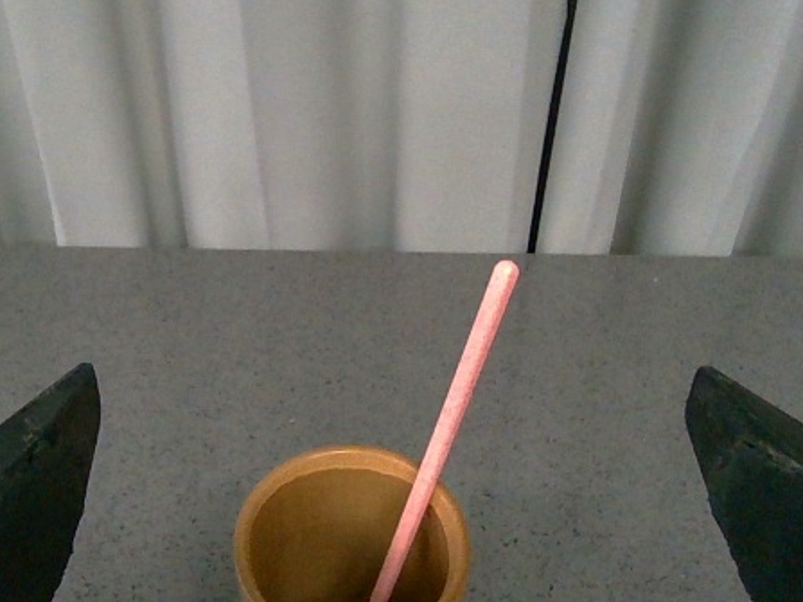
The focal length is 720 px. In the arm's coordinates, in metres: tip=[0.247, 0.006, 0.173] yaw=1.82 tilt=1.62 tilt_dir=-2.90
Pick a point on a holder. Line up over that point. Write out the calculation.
Holder: at (352, 548)
Spot straight below the gripper: below the image
Gap right in the image ≈ 0.001 m
Gap up in the image ≈ 0.127 m
Image right, in the arm's axes = (cos(yaw), sin(yaw)) = (cos(1.82), sin(1.82)) = (-0.247, 0.969)
Image up, in the arm's axes = (-sin(yaw), cos(yaw)) = (-0.969, -0.247)
Move = gap right × image right + gap up × image up = 0.001 × (-0.247, 0.969) + 0.127 × (-0.969, -0.247) = (-0.123, -0.030) m
New position = tip + move = (0.247, 0.006) + (-0.123, -0.030) = (0.124, -0.024) m
Length of the move = √((-0.123)² + (-0.030)²) = 0.127 m
Lined up before moving (within 0.02 m)? 0.127 ≥ 0.02, so no
